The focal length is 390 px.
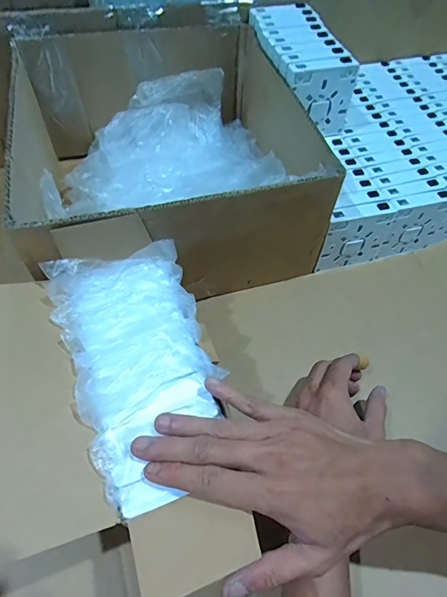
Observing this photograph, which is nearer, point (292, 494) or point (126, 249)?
point (292, 494)

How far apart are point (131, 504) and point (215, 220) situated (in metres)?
0.283

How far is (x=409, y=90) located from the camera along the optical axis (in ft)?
1.981

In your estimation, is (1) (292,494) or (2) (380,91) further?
(2) (380,91)

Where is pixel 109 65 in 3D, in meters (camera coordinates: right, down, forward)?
(-0.147, -0.302, 0.538)

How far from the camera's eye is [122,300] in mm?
339

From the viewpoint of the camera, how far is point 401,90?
60.7cm

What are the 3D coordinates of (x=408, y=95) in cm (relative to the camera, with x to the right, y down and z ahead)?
(28.4, -31.0, 60.0)

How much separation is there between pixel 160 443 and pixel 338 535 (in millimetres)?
129

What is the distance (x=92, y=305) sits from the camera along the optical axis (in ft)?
1.094

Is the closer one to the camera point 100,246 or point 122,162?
point 100,246

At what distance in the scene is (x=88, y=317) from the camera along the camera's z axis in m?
0.327

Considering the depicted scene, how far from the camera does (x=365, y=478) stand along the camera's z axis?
0.243 m

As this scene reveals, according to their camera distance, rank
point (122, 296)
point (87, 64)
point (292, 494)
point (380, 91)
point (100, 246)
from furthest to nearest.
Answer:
point (380, 91) > point (87, 64) > point (100, 246) > point (122, 296) > point (292, 494)

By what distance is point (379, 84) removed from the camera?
0.612m

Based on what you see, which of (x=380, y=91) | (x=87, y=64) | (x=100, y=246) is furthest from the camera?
(x=380, y=91)

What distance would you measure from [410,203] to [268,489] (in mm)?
376

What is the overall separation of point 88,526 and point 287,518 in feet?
0.409

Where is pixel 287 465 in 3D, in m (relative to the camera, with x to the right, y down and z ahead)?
(0.041, 0.107, 0.241)

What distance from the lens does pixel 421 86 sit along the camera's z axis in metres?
0.619

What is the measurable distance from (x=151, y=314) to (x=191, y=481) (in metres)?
0.142

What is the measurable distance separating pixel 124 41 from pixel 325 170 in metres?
0.324

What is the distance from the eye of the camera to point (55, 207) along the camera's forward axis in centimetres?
45.0
